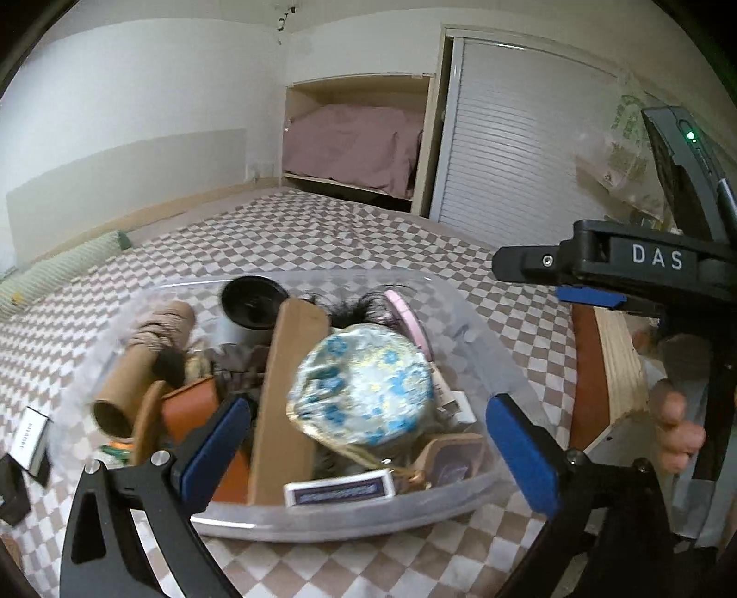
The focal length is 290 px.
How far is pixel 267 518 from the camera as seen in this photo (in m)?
0.100

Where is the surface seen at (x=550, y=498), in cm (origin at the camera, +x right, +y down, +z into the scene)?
(5.2, 5.5, 5.3)

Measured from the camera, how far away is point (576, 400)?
370mm

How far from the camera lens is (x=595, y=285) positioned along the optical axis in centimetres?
8.4

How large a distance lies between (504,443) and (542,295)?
734 mm

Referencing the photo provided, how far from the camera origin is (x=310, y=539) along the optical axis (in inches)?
3.88

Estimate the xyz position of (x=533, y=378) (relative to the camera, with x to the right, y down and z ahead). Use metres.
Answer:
(0.286, 0.134, 0.421)

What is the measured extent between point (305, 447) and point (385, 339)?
0.310ft

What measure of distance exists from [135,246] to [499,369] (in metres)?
1.150

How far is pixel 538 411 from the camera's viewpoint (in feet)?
0.549

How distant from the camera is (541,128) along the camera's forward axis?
69.4 cm

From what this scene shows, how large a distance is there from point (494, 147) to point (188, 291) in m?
0.995

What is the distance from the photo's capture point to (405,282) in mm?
328

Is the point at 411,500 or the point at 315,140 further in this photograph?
the point at 315,140

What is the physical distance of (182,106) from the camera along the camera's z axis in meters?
0.778

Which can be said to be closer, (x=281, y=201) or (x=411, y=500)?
(x=411, y=500)

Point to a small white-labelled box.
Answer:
[33, 436]

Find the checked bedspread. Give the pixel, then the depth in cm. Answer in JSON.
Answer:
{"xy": [331, 234], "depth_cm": 91.4}

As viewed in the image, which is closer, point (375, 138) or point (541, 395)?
point (541, 395)
